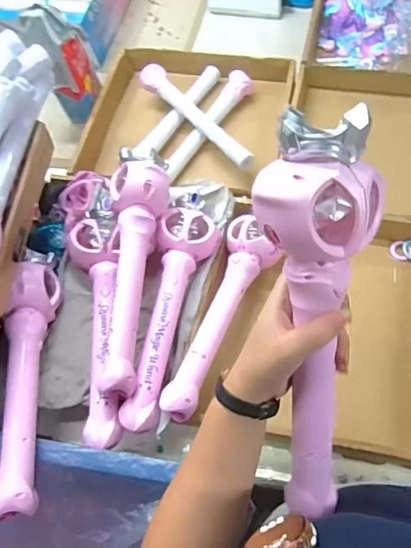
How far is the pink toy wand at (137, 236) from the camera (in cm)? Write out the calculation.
Opposite edges: (142, 157), (127, 397)
Physical span ≈ 34.3 cm
Span in pixels = √((142 − 127)² + (397 − 157)²) = 240 px
Focal length ≈ 460 px
Distance = focal length × physical span / span in pixels = 460 × 34.3 / 240 = 65.7 cm
